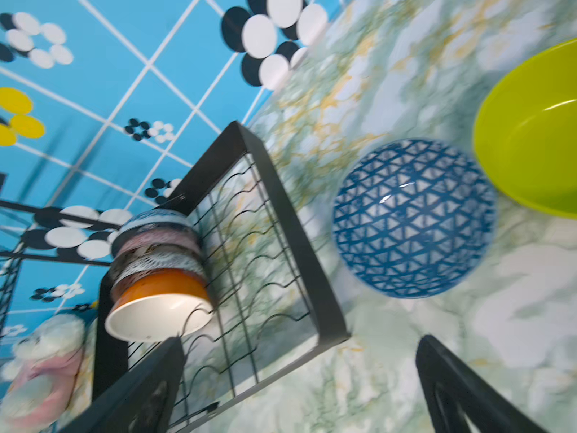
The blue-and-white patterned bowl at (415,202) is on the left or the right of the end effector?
right

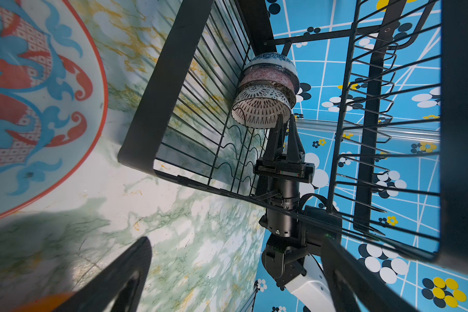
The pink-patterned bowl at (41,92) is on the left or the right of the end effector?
left

